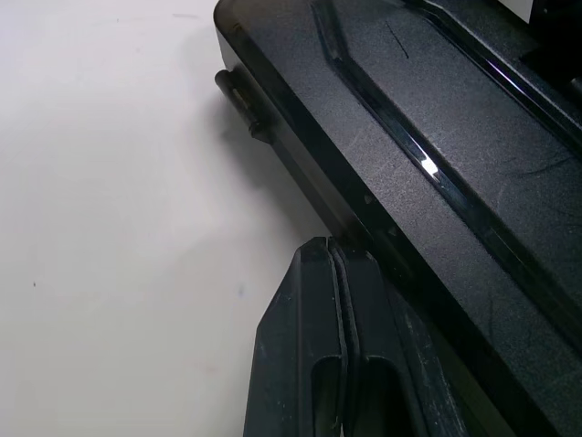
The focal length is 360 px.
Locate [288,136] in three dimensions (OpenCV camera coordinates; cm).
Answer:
(-0.1, -2.2, 9.7)

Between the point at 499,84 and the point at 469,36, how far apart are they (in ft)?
0.059

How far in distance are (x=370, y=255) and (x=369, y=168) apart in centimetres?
2.0

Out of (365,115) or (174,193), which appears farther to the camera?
(174,193)

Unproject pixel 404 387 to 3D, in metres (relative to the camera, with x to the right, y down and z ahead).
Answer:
(0.017, 0.026, 0.054)

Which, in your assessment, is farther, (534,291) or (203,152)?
(203,152)

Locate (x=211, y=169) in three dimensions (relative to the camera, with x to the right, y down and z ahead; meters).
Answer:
(-0.027, -0.016, 0.122)

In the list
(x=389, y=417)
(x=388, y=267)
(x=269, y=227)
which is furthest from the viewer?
(x=269, y=227)

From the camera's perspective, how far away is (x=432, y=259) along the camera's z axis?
0.074 m

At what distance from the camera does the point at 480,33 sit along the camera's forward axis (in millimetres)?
99

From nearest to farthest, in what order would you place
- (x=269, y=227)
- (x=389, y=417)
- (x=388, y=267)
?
1. (x=389, y=417)
2. (x=388, y=267)
3. (x=269, y=227)

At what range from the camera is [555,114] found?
0.088 m

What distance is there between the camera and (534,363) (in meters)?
0.065

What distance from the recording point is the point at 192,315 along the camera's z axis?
100mm

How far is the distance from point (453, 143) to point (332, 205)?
3.2cm

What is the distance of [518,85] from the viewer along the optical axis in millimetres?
92

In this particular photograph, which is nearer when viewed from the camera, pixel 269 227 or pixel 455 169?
pixel 455 169

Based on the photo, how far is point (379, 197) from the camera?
3.14 inches

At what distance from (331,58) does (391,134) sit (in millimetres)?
28

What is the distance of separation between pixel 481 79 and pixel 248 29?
0.212 ft

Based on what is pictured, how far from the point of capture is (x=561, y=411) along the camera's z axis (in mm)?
61

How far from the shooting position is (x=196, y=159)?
124mm
